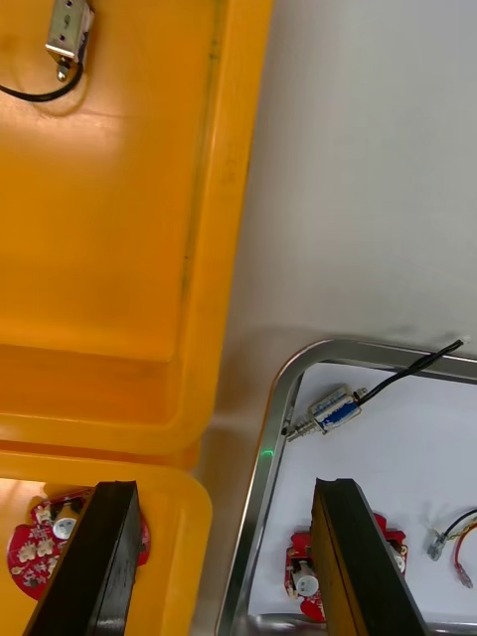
1. The spot at pixel 215,210 or the metal tray located at 256,498, farther from camera?
the metal tray located at 256,498
2. which one is more distant the spot at pixel 232,475 or the counter located at 349,150
the spot at pixel 232,475
3. How far is the metal tray located at 256,498 to the counter located at 349,150?
around 0.217 m
4. Find the depth of the spot at pixel 195,57.
around 0.201 m
5. What's the depth to the spot at pixel 194,172?
around 0.216 m
6. How far does the spot at pixel 195,57 sit from the spot at pixel 232,475?
around 0.256 m
7. How far is the spot at pixel 215,210 to the spot at pixel 220,205?
around 0.003 m
